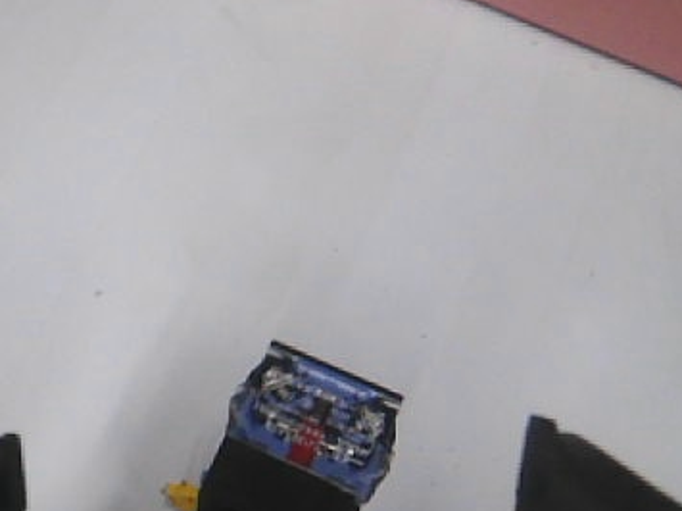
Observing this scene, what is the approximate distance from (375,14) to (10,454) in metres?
0.205

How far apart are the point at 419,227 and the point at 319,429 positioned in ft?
0.254

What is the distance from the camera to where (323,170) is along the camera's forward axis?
0.259 m

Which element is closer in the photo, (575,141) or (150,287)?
(150,287)

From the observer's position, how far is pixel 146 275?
0.240m

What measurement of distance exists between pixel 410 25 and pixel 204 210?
8.5 cm

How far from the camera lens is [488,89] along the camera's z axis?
27.5 cm

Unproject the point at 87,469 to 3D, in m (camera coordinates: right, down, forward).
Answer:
(-0.060, 0.050, 0.217)

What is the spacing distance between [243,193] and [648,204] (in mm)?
110

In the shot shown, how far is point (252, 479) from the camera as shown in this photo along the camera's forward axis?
18.9 centimetres

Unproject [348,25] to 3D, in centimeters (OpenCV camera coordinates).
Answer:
(0.2, -6.7, 28.0)

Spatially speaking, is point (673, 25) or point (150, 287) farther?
point (673, 25)

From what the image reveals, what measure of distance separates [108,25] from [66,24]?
12mm

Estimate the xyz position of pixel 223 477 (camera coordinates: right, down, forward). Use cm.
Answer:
(-2.4, 4.5, 18.9)

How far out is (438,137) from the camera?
10.51 inches

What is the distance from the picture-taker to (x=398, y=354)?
9.37 inches

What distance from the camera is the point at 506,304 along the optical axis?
0.247m

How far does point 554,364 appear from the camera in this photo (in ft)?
0.793

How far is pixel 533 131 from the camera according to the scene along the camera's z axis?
271 millimetres

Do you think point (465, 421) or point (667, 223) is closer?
point (465, 421)

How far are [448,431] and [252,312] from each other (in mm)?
57
